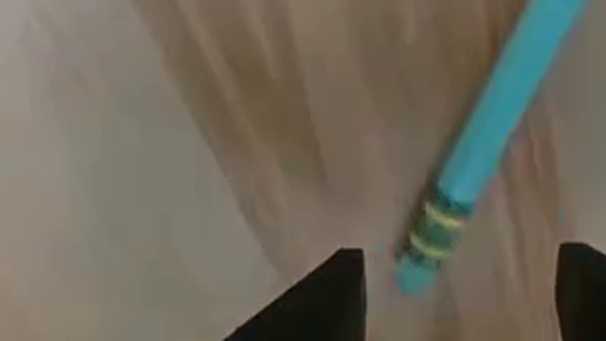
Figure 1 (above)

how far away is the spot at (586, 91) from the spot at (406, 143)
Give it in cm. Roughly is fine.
3
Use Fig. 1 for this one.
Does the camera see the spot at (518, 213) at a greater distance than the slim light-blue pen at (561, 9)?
Yes
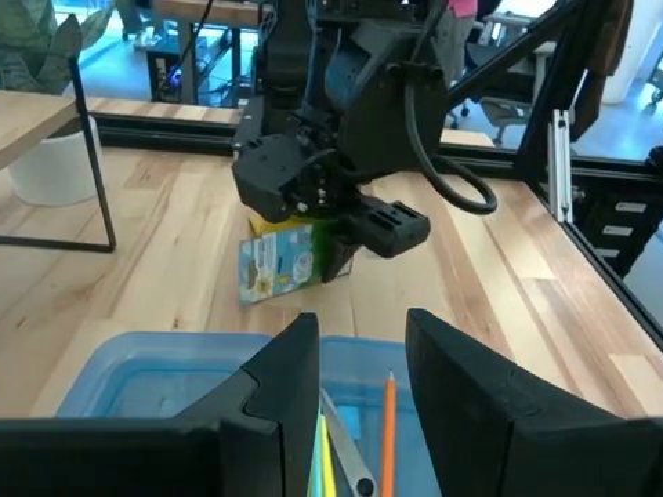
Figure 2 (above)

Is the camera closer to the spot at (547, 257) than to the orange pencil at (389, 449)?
No
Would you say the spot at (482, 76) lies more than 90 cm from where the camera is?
No
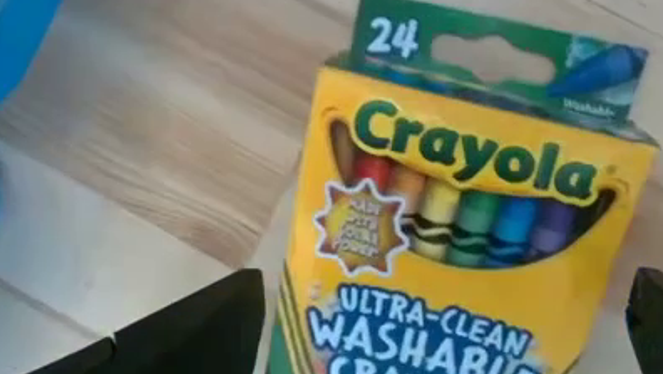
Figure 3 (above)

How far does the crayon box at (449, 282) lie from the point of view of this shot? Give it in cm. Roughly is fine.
12
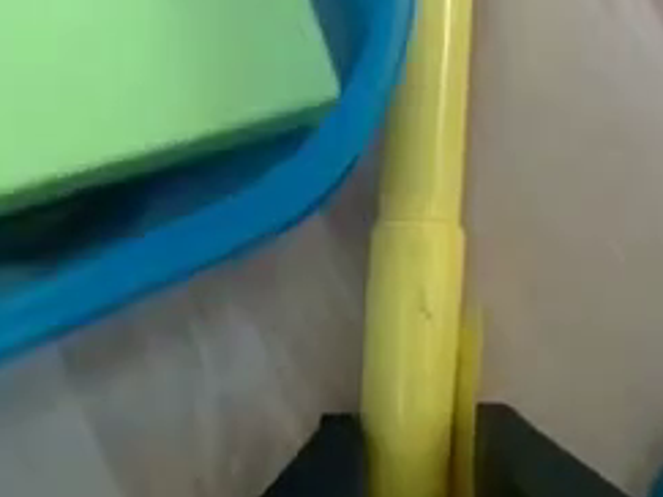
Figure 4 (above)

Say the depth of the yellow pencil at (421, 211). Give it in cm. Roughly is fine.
11
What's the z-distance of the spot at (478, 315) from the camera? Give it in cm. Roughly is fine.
11
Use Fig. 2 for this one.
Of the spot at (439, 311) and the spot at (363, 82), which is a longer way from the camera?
spot at (439, 311)
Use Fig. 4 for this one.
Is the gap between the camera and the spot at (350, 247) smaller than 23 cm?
Yes
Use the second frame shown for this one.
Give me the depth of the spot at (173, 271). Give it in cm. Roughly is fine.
41
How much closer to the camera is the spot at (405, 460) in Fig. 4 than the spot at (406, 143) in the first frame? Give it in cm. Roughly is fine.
2
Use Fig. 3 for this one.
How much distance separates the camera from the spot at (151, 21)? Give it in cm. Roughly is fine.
16
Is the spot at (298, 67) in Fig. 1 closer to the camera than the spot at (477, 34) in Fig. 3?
Yes
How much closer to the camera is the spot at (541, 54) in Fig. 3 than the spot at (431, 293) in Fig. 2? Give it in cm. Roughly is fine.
30
